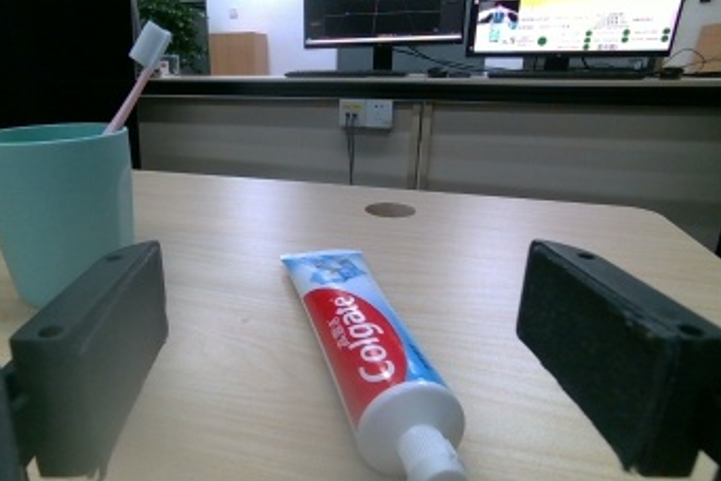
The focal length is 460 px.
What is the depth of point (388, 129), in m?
1.439
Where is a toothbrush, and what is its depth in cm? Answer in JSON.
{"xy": [152, 41], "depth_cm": 28.7}
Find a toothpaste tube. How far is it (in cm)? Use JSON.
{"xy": [401, 403], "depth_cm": 14.9}
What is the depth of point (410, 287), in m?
0.298
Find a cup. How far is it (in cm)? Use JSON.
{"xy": [51, 167], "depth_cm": 23.7}
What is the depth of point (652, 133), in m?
1.245
